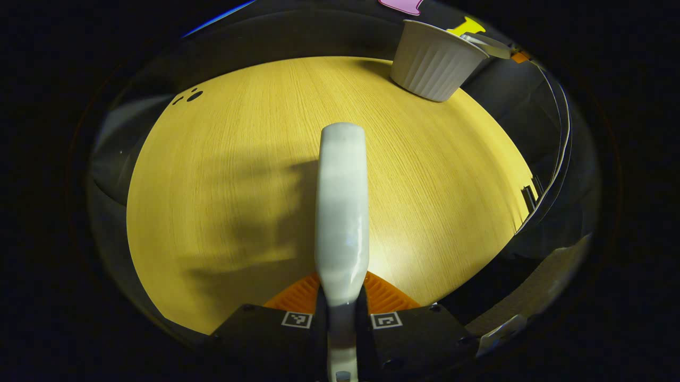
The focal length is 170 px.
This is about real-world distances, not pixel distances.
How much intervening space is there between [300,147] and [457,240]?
247 mm

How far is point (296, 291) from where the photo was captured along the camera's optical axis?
8.8 cm

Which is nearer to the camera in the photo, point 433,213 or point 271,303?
point 271,303

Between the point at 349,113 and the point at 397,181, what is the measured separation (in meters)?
0.129

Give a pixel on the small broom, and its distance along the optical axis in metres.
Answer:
[342,207], 0.093 metres

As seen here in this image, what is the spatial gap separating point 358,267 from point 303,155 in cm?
15.3

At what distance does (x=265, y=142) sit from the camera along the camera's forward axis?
0.621 ft

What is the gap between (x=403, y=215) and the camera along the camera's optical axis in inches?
7.30

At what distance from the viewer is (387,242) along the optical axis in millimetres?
173

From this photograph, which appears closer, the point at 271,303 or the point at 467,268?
the point at 271,303

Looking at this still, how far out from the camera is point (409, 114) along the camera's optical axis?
24.1 cm

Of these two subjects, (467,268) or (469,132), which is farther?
(469,132)

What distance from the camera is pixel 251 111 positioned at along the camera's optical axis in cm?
20.1

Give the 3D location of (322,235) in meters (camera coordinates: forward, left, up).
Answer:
(0.092, 0.009, -0.026)

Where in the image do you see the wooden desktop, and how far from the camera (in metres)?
(223, 175), 0.169 metres

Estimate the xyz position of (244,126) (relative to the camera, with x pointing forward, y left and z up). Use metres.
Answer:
(0.191, 0.131, 0.106)

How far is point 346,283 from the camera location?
0.269 feet

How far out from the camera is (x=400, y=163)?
0.675ft

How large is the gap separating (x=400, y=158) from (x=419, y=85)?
8.21 inches

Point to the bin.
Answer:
[433, 66]
